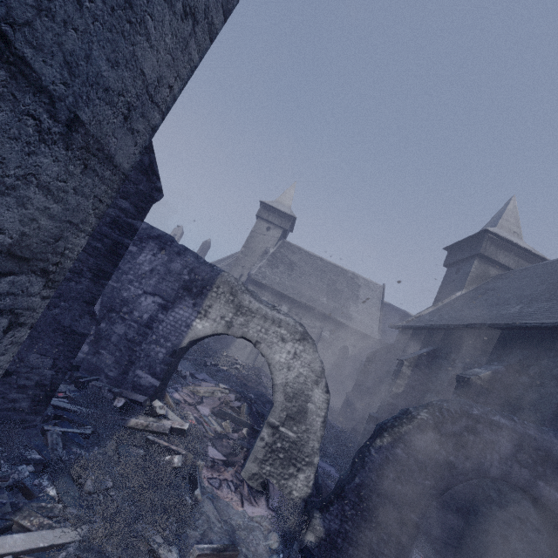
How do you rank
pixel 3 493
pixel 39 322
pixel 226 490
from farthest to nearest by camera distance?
pixel 226 490 → pixel 39 322 → pixel 3 493

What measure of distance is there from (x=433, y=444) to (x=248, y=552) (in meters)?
3.94

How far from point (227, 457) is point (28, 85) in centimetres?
820

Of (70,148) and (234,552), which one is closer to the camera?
(70,148)

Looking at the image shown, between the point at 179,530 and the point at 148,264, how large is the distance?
604cm

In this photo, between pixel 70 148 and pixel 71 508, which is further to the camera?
pixel 71 508

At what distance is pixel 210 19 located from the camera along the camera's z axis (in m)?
2.54

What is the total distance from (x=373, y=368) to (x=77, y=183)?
18234 millimetres

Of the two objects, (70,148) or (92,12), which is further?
(70,148)

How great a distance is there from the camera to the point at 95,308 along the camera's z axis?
7.70m

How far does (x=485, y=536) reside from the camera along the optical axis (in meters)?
7.20

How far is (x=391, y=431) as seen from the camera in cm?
575

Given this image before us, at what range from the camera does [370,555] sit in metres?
5.28

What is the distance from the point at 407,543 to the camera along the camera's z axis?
5.29 m

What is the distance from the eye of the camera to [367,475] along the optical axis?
557 cm

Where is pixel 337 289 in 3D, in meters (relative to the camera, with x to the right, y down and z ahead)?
(6.02, 1.03, 28.56)

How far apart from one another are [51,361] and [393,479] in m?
6.84

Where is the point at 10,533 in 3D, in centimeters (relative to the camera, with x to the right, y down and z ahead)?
(-317, 300, 329)

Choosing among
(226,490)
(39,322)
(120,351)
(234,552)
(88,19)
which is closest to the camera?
(88,19)

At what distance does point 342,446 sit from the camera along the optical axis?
39.5ft

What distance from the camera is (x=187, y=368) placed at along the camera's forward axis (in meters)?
13.8

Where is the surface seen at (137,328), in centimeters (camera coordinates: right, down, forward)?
(-386, 134, 761)

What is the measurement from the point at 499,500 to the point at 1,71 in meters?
11.5
